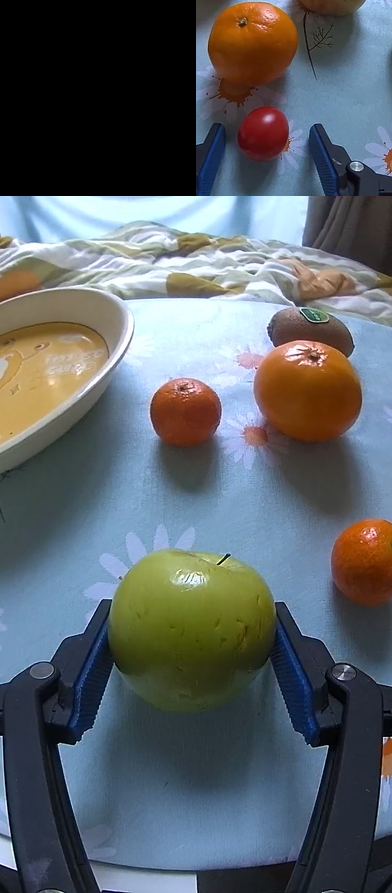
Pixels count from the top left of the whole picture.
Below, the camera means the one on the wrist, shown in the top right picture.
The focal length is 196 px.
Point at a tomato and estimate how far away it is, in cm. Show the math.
Position in the image: (263, 133)
Edges: (262, 106), (264, 161)
Apparent size = √((264 - 262)² + (161 - 106)²) = 55 px
Physical size ≈ 3.1 cm
Depth = focal length · physical size / apparent size = 196 · 3.1 / 55 = 11.0 cm
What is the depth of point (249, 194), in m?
0.110
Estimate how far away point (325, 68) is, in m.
0.144
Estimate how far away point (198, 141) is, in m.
0.125
